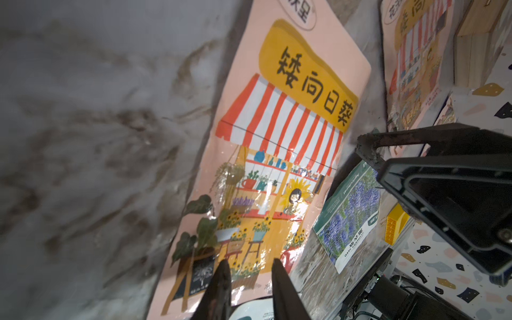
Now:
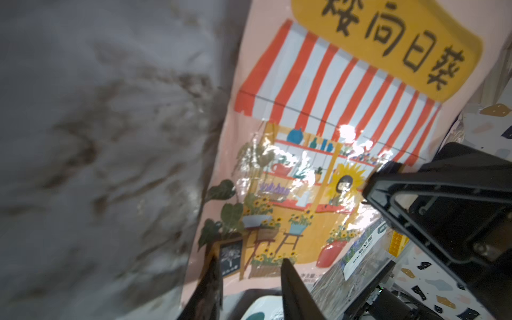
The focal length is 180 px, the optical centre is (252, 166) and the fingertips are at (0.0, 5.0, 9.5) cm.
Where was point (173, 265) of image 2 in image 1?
[144, 286]
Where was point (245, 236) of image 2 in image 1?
[217, 250]
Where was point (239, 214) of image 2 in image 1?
[213, 228]
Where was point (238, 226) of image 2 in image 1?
[212, 240]
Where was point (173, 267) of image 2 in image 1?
[144, 289]
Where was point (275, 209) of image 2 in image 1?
[242, 220]
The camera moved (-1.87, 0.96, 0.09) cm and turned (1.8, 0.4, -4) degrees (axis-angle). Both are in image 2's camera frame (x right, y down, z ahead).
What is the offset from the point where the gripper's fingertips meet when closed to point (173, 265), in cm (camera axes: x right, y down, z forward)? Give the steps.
Same point in image 1: (144, 286)
Lens distortion: small
Corrected for the turn = (144, 286) rotated by (-1.8, -0.4, 4) degrees = (131, 287)
Disparity in x = 131 − 173 = -42 px
Pixels from centre = 131 − 252 = -121 px
Depth = (focal length × move right − pixels from centre × move ahead) ÷ disparity = (180 × (-1.87) − (-121) × 0.09) ÷ (-42) = (-336.6 − (-10.89)) ÷ (-42) = -325.71 ÷ (-42) = 7.8 cm
Right of the camera ≈ -3.4 cm
Down from the camera ≈ 4.0 cm
From the fingertips = (right, down, depth) − fingertips = (-3.4, 4.0, 7.8) − (0.0, 5.0, 9.5) = (-3.4, -1.0, -1.7) cm
Between the fingers? maybe
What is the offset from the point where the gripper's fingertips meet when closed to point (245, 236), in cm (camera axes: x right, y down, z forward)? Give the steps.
Same point in image 1: (217, 250)
Lens distortion: small
Corrected for the turn = (217, 250) rotated by (-1.8, -0.4, 4) degrees = (209, 254)
Disparity in x = 209 − 245 = -36 px
Pixels from centre = 209 − 252 = -43 px
Depth = (focal length × move right − pixels from centre × move ahead) ÷ disparity = (180 × (-1.87) − (-43) × 0.09) ÷ (-36) = (-336.6 − (-3.87)) ÷ (-36) = -332.73 ÷ (-36) = 9.2 cm
Right of the camera ≈ -0.4 cm
Down from the camera ≈ 3.3 cm
From the fingertips = (right, down, depth) − fingertips = (-0.4, 3.3, 9.2) − (0.0, 5.0, 9.5) = (-0.4, -1.7, -0.3) cm
Between the fingers? maybe
